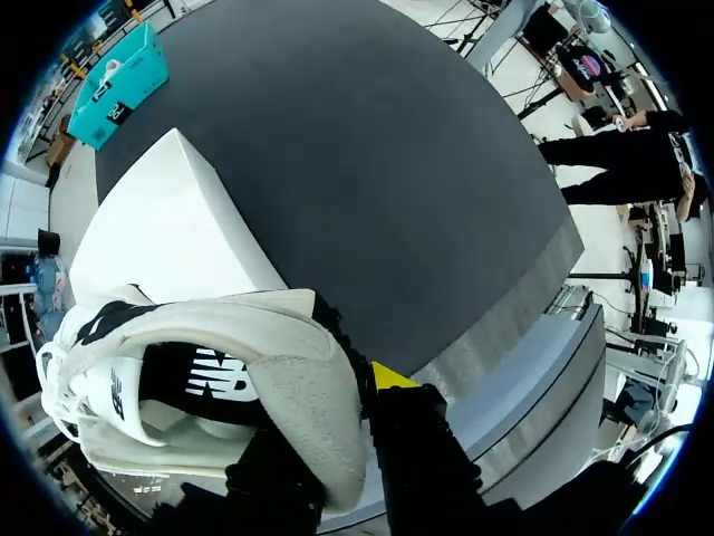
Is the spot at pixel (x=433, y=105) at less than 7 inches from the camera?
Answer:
no
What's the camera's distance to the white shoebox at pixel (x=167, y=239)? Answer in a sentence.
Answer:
The camera's distance to the white shoebox at pixel (x=167, y=239) comes out to 7.4 inches.
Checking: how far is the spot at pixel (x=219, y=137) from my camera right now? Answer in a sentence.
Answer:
The range from the camera to the spot at pixel (x=219, y=137) is 12.7 inches.
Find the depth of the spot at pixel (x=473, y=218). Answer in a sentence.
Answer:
The z-distance from the camera to the spot at pixel (x=473, y=218) is 14.9 inches.
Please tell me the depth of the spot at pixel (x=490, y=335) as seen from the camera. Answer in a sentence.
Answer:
The range from the camera to the spot at pixel (x=490, y=335) is 15.3 inches.
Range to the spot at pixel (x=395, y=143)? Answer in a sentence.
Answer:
The picture puts the spot at pixel (x=395, y=143) at a depth of 14.2 inches.
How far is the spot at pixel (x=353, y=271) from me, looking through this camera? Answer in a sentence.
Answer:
Seen from the camera, the spot at pixel (x=353, y=271) lies at a depth of 14.0 inches.
